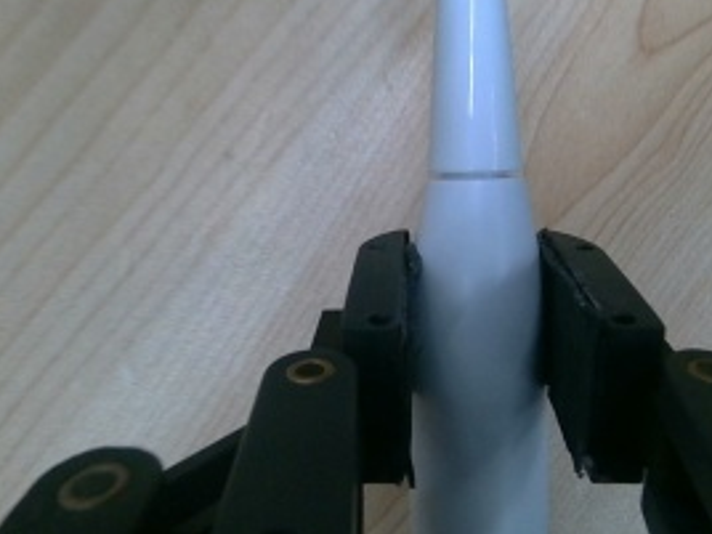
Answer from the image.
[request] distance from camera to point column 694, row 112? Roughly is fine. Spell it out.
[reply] One hundred twenty-six millimetres.
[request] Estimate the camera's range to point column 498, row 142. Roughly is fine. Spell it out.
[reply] Eighty-eight millimetres.
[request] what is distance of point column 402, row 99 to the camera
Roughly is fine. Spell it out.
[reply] One hundred thirty-one millimetres.
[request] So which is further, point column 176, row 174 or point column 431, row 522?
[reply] Point column 176, row 174.
